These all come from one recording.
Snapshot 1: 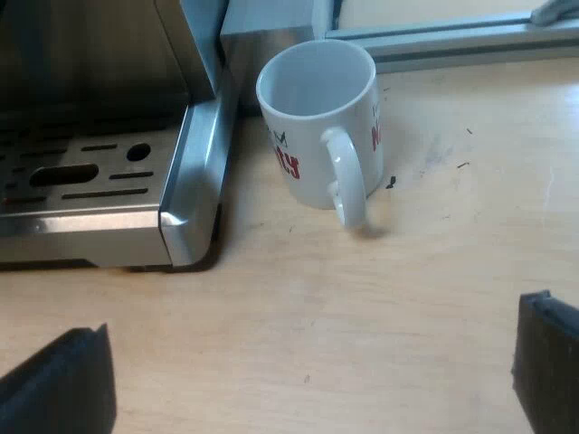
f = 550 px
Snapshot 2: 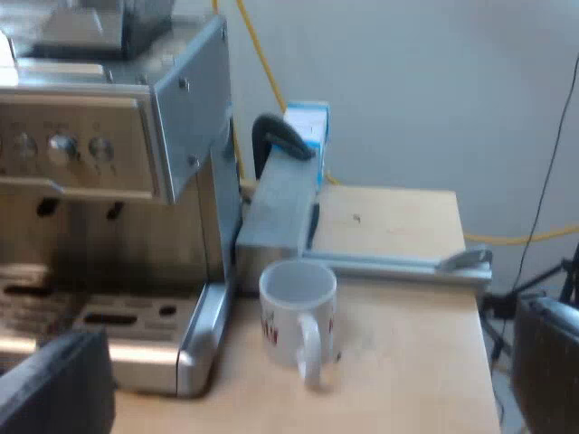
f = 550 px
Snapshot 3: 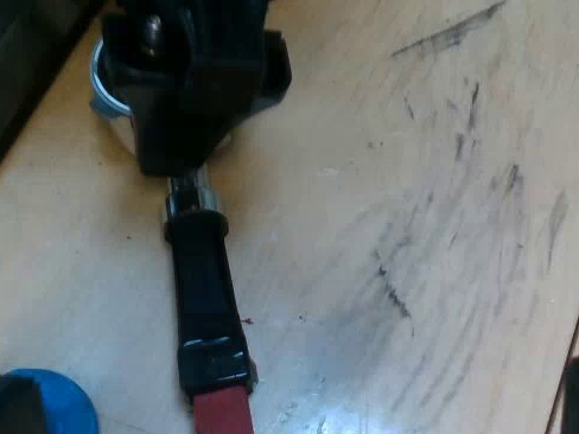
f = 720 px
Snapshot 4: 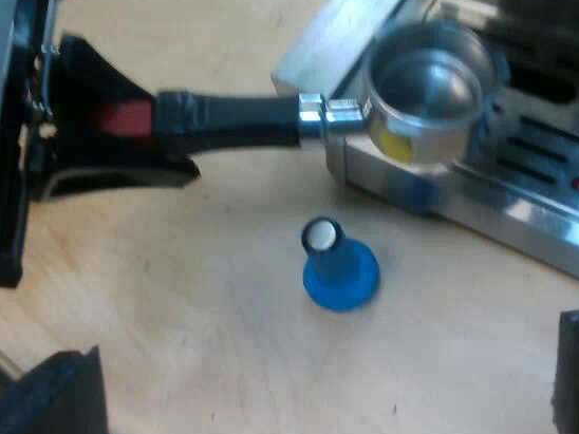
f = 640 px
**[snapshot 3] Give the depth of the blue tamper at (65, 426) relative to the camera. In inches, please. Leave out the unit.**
9.8

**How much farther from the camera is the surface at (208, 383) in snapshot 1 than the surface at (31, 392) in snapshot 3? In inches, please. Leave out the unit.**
9.5

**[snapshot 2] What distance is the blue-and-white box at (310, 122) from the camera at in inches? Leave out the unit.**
39.1

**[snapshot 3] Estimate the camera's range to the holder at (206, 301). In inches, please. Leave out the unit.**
10.3

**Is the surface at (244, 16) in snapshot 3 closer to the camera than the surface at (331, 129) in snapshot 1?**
yes

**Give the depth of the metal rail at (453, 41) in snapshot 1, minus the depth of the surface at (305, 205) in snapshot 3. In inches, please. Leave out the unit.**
6.8

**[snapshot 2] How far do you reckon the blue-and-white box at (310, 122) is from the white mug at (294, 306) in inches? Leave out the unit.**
20.5

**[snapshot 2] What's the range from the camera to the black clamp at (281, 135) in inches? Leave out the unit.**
34.4

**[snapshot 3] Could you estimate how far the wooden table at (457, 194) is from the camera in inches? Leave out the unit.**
12.4

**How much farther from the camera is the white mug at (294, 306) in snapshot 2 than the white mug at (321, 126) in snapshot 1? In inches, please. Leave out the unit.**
7.5

